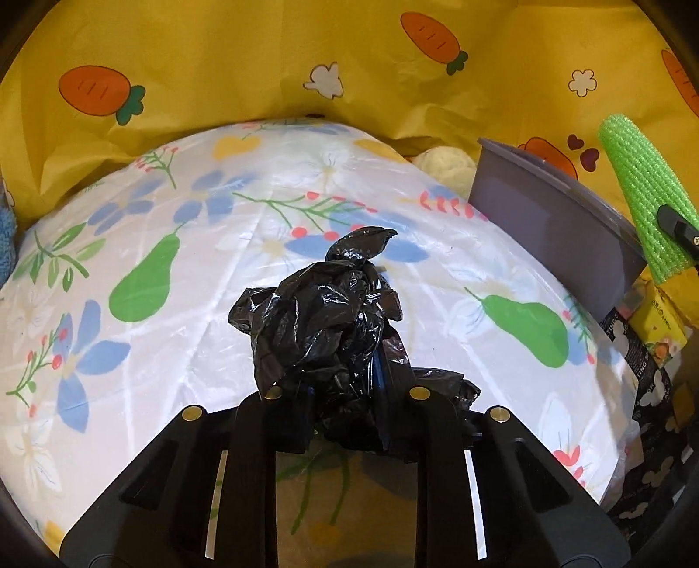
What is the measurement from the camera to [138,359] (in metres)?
0.118

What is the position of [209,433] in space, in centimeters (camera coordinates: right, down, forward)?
(-4.2, 4.8, 6.4)

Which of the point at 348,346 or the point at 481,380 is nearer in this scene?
the point at 348,346

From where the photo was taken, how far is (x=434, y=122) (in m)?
0.457

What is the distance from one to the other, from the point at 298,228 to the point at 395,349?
140mm

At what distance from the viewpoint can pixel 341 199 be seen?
0.235m

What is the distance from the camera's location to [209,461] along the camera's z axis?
58 mm

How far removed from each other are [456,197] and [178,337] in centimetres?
28.8

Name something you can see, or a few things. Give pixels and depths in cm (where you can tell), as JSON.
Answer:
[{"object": "crumpled black plastic bag", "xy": [323, 315], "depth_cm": 9.4}, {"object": "cream plush ball", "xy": [445, 160], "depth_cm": 36.5}, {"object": "net", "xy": [642, 192]}, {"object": "floral sheet", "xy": [174, 332], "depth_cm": 13.5}, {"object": "bin", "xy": [546, 219], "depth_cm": 19.3}]

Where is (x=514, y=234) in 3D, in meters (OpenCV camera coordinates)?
(0.172, -0.045, 0.229)

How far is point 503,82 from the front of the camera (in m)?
0.368

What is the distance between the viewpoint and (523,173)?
0.194 m

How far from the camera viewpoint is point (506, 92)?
0.377 m

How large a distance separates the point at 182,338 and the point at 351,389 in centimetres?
10.7

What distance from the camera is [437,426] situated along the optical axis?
0.062 m

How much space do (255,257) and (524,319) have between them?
204 mm

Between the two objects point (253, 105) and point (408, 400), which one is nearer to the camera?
point (408, 400)
